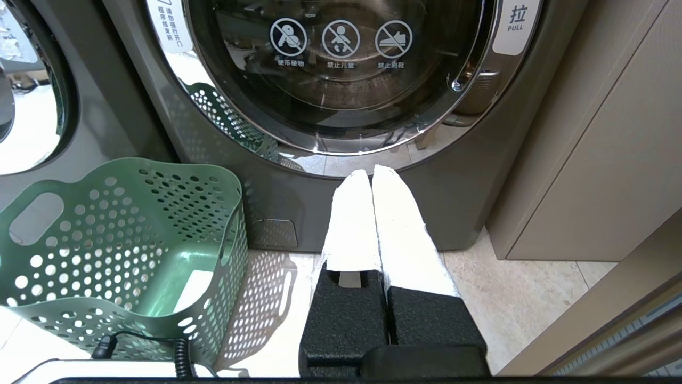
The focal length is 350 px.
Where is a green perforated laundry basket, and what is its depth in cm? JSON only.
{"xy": [159, 213], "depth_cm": 79.0}
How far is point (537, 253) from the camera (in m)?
0.84
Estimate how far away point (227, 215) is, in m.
0.78
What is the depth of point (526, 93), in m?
0.54
